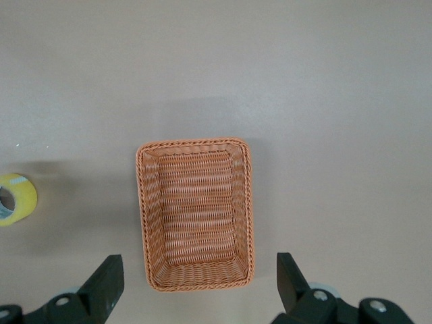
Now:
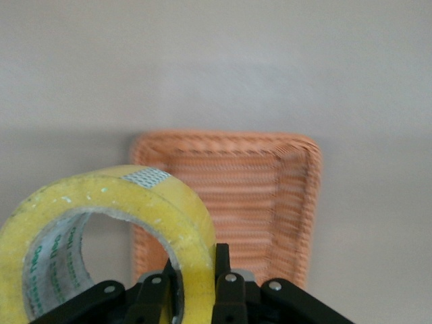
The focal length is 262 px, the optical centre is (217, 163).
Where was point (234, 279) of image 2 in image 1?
on the gripper
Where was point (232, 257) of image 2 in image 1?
[208, 225]
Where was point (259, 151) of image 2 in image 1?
[216, 151]
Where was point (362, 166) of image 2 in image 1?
[291, 156]
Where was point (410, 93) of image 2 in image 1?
[317, 104]
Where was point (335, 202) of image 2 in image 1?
[276, 182]
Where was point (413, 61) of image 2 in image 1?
[315, 83]
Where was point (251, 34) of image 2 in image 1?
[204, 80]
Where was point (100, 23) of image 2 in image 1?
[115, 84]
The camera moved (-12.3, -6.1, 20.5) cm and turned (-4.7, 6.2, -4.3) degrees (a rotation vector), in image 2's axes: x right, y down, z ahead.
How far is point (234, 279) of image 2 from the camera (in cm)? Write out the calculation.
In image 1: it moves with the camera, so can't triangulate
Depth by eye ≈ 11.6 cm
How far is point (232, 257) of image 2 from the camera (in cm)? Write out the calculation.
In image 1: (208, 225)
Lens distortion: small
Corrected for the turn = (208, 225) rotated by (4.7, -6.2, 4.3) degrees = (176, 201)
Parallax in x = 176 - 232 = -56 px
Pixels from centre = 176 - 217 = -41 px
Depth = (focal length * move right - pixels from centre * move ahead) / parallax = (262 * (-12.3) - (-41) * 20.5) / (-56) = (-3222.6 - (-840.5)) / (-56) = -2382.1 / (-56) = 42.5 cm
